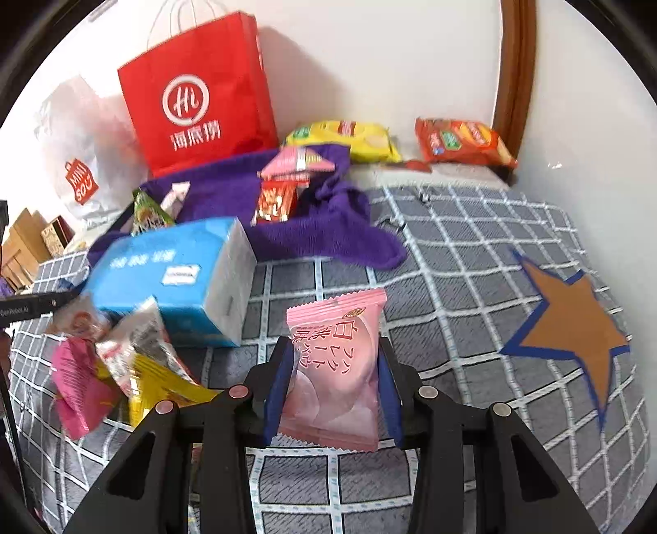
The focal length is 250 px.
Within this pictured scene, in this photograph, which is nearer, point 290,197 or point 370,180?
point 290,197

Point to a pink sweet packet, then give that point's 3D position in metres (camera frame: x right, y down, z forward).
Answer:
(334,370), at (0.000, 0.037, 0.098)

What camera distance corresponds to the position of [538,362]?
0.423 feet

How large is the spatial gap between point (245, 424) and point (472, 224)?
0.272 m

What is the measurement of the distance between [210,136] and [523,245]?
451mm

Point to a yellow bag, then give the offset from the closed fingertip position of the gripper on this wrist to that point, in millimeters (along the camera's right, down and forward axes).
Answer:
[348, 138], offset (22, -256, 222)

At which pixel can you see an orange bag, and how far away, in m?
(462, 141), 0.356 m

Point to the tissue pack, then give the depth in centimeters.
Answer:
(173,275), 13.9 centimeters

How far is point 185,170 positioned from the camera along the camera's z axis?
341 mm

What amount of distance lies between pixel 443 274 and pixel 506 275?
0.217 ft

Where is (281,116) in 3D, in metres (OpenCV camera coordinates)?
(-0.098, -0.303, 0.394)

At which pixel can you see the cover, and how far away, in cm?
(451, 254), 21.2 cm

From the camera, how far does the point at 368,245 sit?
203 millimetres

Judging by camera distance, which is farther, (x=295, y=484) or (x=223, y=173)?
(x=223, y=173)

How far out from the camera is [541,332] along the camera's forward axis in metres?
0.145

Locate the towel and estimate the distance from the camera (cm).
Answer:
(329, 233), 20.0 cm

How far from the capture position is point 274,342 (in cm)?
17.0

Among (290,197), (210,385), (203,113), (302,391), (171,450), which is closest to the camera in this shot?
(171,450)

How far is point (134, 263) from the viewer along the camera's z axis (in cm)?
15.0

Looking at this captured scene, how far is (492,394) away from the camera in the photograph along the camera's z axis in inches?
4.82

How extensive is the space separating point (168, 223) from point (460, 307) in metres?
0.321

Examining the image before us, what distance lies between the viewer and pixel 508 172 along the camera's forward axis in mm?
418

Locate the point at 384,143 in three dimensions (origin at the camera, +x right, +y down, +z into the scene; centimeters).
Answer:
(8.0, -21.3, 35.1)
